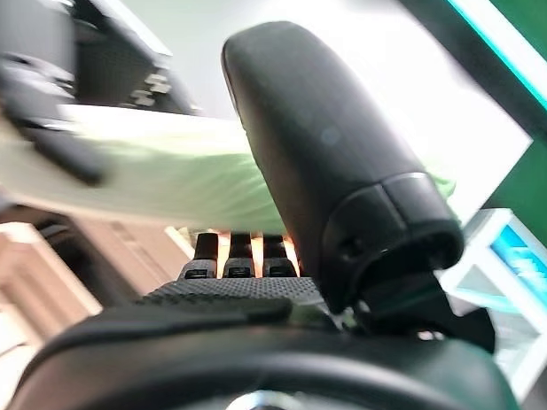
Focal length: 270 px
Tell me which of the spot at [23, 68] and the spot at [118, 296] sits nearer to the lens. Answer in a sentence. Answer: It looks like the spot at [23, 68] is nearer.
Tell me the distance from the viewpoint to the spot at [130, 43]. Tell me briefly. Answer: 20.0 cm from the camera.
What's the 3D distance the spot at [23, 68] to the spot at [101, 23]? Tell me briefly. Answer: 7.7 cm or so.
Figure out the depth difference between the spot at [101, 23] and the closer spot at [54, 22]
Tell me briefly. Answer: Around 3.1 cm deeper.
